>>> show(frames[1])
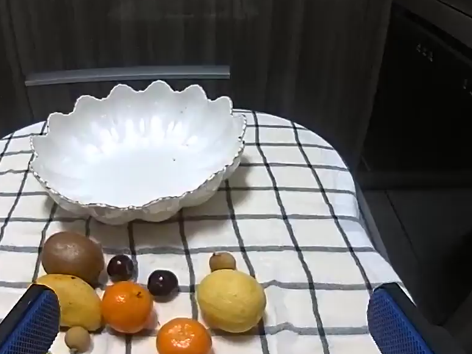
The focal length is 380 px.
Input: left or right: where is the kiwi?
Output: left
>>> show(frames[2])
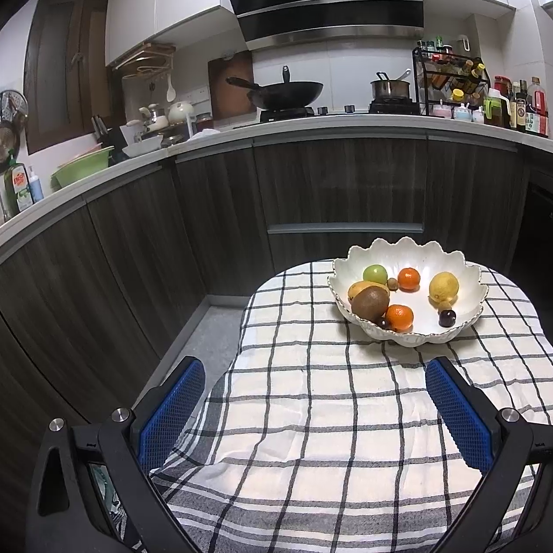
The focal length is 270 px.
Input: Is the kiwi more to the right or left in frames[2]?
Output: right
